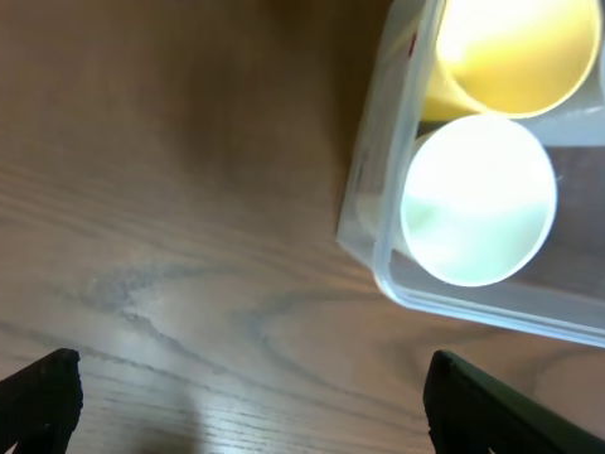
the yellow cup at 517,46 forward distance from tips along the tool axis (cm): 17.0
remaining stroke from fingertips to the container at 574,298 (cm): 17.3
the white cup at 599,119 horizontal offset from tool tip (cm; count left as positive): -18.4
the yellow cup at 517,46 left-right offset from the gripper axis (cm; use signs: + is left): -14.5
forward end effector travel left to the white cup at 599,119 (cm): 14.7
L/R of the container at 574,298 w.r.t. gripper: right
gripper line to the white cup at 599,119, vertical (wrist cam) (cm; use signs: + is up): +3.2
